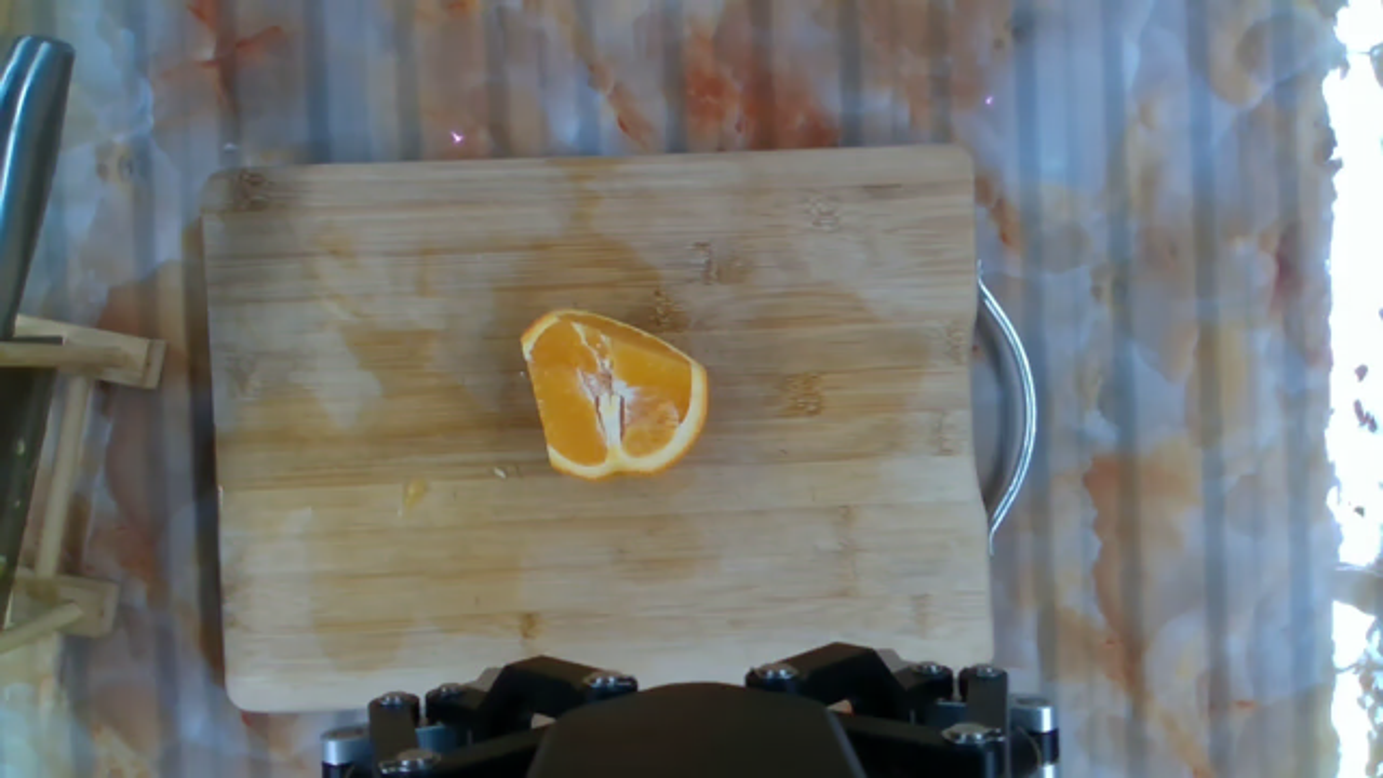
Q1. Is the orange at (616, 381) narrow enough for the jaws at an opening of 10 centimeters?
A1. yes

Q2. To get the wooden cutting board at (428, 560) to the horizontal middle of the wrist-camera image, which way does it need to be moved sideways?
A2. right

Q3. To drag the orange at (616, 381) across to the wooden cutting board at (428, 560), does it go up or down in the image?
A3. down

